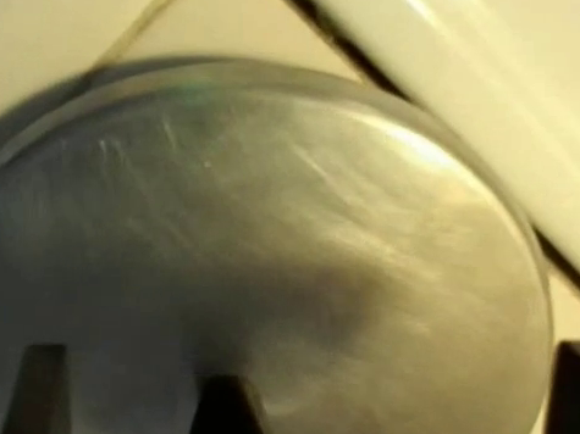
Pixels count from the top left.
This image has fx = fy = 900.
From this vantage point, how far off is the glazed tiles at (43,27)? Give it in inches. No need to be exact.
7 in
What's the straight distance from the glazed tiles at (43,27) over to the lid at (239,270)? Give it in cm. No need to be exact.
7 cm
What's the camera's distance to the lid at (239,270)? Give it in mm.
194 mm
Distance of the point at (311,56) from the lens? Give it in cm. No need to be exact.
20 cm
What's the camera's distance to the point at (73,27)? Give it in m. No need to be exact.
0.19 m
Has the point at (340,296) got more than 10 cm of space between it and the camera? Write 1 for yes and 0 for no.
1
